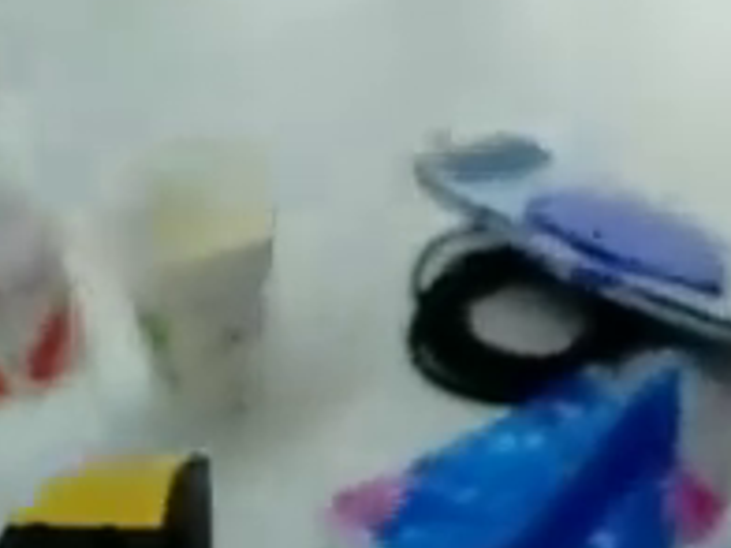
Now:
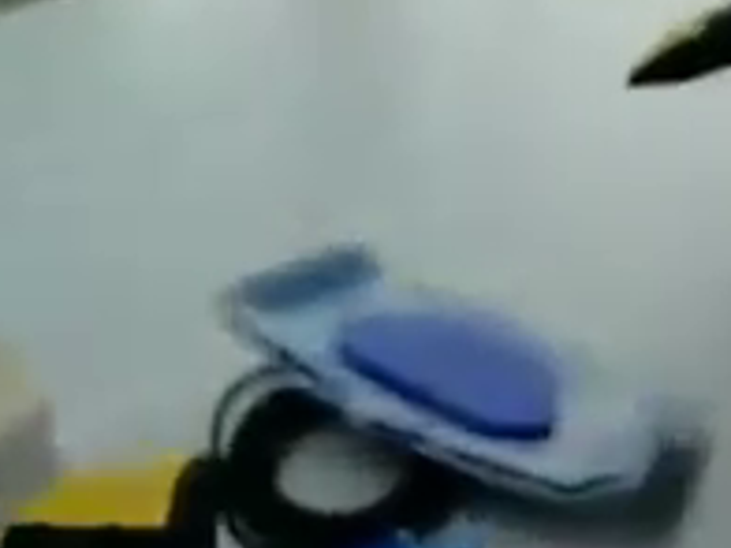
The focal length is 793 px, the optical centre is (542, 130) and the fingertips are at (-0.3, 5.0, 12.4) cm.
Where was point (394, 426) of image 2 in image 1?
[590, 272]
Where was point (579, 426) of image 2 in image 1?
out of view
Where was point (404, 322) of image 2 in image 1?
[585, 195]
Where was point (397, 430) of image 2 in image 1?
[592, 275]
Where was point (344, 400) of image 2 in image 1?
[544, 252]
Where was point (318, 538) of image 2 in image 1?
[511, 377]
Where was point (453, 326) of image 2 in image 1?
[629, 200]
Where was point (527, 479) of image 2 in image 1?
[710, 320]
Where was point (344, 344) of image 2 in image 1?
[534, 211]
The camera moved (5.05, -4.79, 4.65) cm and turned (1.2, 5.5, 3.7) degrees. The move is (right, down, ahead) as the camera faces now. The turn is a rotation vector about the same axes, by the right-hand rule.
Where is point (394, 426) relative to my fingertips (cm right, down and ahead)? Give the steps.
Same point in image 1: (590, 272)
Lens distortion: too large to triangulate
Depth ≈ 28.9 cm
Right of the camera ≈ -5.7 cm
Down from the camera ≈ 11.5 cm
Offset = (right, down, depth) − fingertips = (-5.7, 11.5, 28.9) − (-0.3, 5.0, 12.4) = (-5.4, 6.5, 16.5) cm
Between the fingers? no
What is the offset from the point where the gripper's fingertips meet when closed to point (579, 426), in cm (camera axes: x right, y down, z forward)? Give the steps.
Same point in image 1: out of view, so can't triangulate
Depth ≈ 32.4 cm
Right of the camera ≈ 1.6 cm
Down from the camera ≈ 12.7 cm
Offset = (right, down, depth) − fingertips = (1.6, 12.7, 32.4) − (-0.3, 5.0, 12.4) = (1.9, 7.7, 20.0) cm
Between the fingers? no
